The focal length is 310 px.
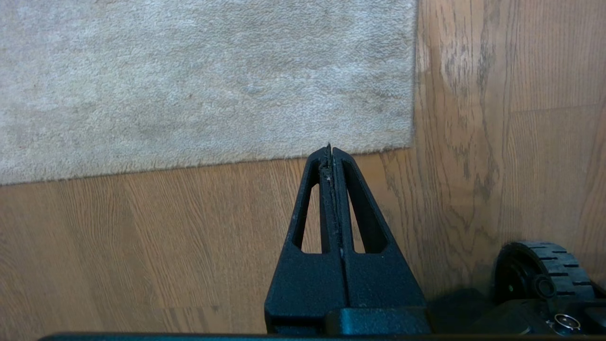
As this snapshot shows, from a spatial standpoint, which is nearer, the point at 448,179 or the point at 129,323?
the point at 448,179

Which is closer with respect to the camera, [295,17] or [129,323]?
[295,17]

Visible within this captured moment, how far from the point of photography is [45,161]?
20.85 inches

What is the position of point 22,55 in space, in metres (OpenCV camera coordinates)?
(-0.438, -0.192, 0.473)

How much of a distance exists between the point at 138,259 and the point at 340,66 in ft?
1.678

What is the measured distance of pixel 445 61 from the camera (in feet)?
1.493

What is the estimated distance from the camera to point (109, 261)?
0.594 m

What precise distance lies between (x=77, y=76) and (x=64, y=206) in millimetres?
249

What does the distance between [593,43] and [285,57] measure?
45.1cm

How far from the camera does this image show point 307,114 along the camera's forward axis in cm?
47.2

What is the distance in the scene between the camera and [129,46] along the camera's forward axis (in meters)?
0.459

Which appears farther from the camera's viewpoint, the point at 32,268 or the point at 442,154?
the point at 32,268

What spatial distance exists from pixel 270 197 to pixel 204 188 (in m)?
0.115

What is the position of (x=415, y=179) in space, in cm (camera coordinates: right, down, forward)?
(19.1, 0.5, 51.1)

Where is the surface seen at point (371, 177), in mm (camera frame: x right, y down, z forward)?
(117, 1, 513)

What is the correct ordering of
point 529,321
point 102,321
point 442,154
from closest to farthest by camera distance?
point 529,321 < point 442,154 < point 102,321

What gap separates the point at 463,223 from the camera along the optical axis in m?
0.530

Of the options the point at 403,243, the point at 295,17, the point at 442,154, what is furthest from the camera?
the point at 403,243

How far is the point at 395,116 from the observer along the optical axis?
46.5cm

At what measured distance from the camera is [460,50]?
449mm

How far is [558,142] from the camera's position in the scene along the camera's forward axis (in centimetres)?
48.0

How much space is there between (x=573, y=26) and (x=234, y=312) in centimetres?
73.7

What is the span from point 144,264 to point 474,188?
619 mm
